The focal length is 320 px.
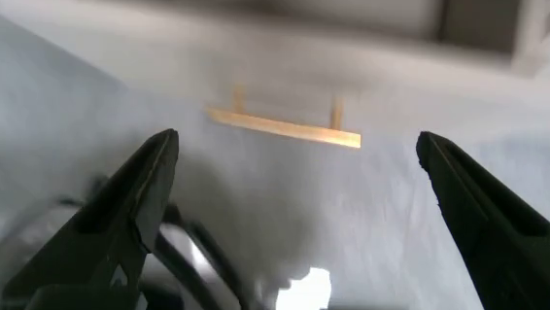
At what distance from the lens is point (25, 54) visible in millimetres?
699

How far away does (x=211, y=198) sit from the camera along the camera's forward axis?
0.673 m

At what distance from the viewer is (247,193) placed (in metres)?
0.669

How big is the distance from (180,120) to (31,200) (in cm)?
37.3

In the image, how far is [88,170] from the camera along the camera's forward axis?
0.685 metres

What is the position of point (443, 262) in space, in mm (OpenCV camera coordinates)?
(343, 220, 649)

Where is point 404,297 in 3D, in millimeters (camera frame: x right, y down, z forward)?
(264, 290, 650)

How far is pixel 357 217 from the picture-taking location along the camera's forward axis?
0.659 metres

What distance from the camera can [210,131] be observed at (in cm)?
66.9

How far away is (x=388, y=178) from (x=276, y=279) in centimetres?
31.4

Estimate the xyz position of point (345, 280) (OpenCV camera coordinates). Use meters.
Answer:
(0.145, 0.257, 0.659)

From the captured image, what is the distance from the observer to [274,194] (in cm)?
66.6

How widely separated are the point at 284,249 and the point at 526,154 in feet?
1.777

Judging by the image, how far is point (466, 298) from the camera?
2.119ft

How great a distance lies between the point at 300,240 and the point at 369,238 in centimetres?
14.2

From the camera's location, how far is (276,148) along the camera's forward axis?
2.178 feet

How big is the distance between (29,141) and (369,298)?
2.630 ft

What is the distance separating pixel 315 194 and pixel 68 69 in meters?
0.604
